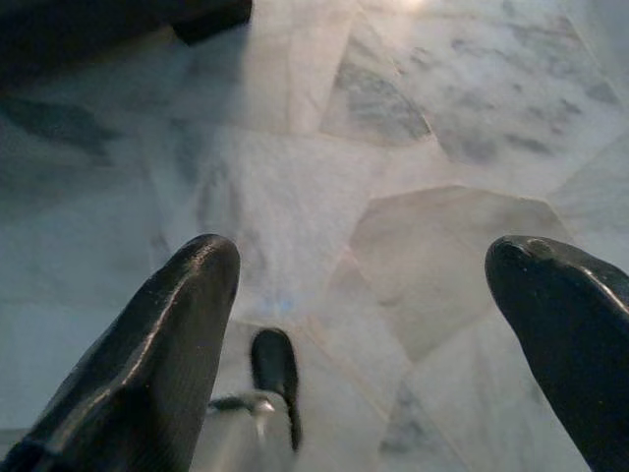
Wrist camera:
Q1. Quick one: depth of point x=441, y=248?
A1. 25.8 in.

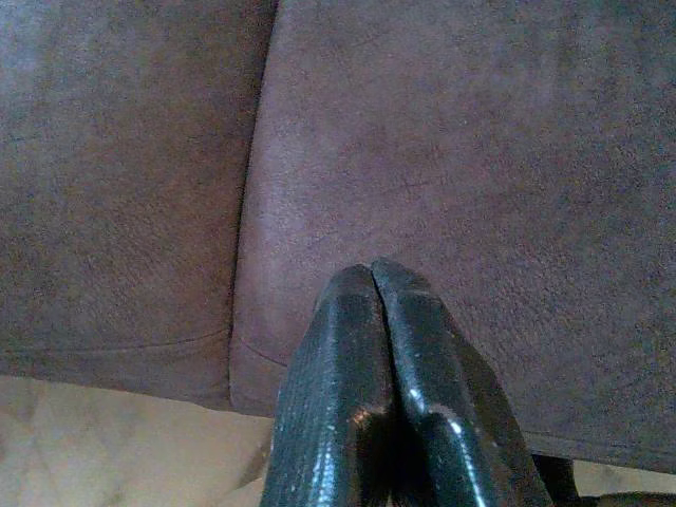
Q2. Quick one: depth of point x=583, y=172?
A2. 8.7 in.

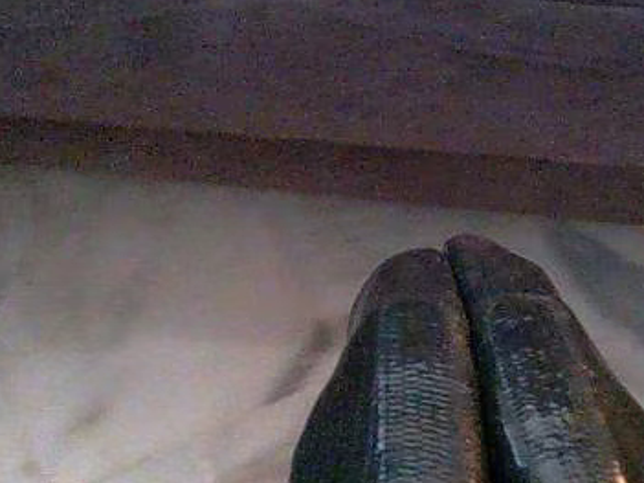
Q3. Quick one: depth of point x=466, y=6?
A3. 17.0 in.

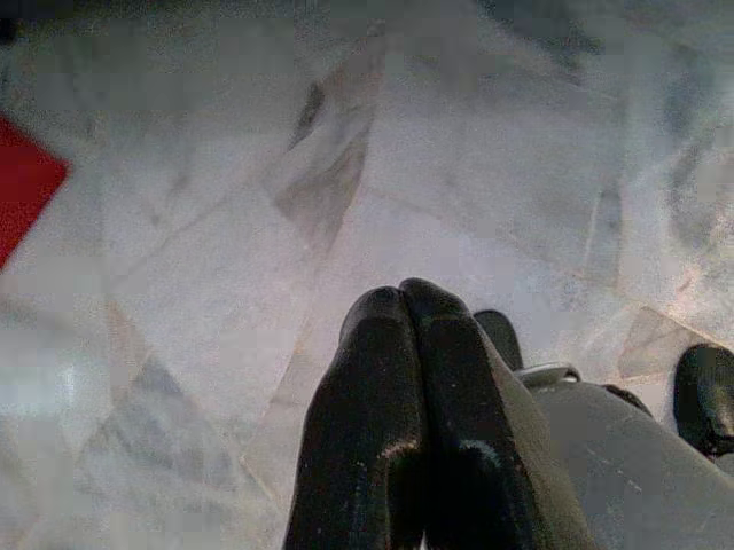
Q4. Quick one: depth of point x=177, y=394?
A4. 27.9 in.

